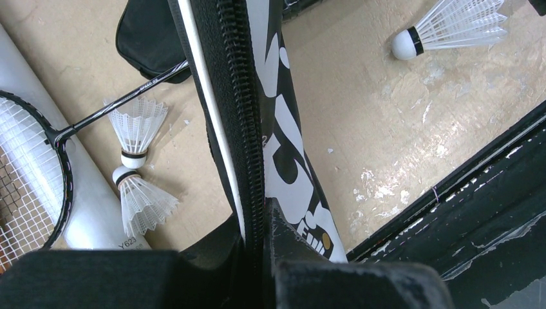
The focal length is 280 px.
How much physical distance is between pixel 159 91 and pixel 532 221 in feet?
1.327

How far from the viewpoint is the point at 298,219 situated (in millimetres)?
176

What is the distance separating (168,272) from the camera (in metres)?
0.033

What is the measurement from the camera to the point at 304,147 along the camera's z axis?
0.970 feet

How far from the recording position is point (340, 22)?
27.3cm

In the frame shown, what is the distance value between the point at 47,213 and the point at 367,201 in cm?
33.6

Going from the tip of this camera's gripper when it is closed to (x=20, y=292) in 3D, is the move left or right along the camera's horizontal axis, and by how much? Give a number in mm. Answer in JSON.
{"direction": "left", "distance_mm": 21}

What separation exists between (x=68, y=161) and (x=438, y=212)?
0.378 meters

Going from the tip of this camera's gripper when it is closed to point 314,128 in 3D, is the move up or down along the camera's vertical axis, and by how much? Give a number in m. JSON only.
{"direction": "up", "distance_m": 0.055}

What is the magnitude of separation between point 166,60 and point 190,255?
0.263m

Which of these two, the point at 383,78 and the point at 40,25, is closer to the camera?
the point at 383,78

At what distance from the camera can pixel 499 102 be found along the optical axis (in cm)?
25.7

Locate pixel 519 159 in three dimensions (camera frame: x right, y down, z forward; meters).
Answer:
(0.228, 0.003, 0.257)

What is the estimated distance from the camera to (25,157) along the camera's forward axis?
287 mm

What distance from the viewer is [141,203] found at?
285 millimetres

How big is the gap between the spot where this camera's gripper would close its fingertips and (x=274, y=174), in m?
0.018

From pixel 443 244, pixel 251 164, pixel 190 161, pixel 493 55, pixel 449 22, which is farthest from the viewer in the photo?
pixel 190 161

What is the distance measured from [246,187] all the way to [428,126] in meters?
0.243

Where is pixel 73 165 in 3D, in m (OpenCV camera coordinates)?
(-0.219, 0.009, 0.295)

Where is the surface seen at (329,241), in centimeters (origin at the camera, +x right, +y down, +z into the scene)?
(4.0, 6.4, 21.1)

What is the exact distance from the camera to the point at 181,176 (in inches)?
12.85

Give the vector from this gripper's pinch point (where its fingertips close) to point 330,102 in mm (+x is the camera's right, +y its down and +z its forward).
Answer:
(63, -82, 137)

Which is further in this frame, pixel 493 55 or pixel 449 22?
pixel 493 55

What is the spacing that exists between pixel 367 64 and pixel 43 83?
0.390 meters

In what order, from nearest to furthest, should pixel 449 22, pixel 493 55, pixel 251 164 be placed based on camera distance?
pixel 251 164 < pixel 449 22 < pixel 493 55

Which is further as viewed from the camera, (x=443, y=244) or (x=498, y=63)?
(x=443, y=244)

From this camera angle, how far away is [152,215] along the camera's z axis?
1.005ft
